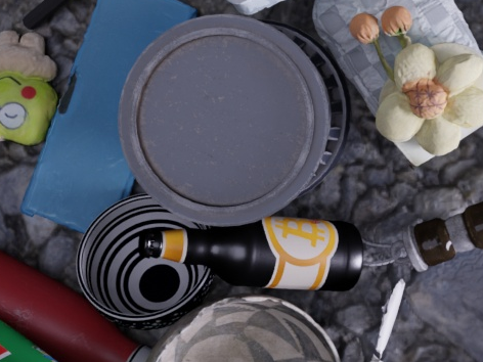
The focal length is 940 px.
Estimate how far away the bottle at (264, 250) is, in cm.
76.7
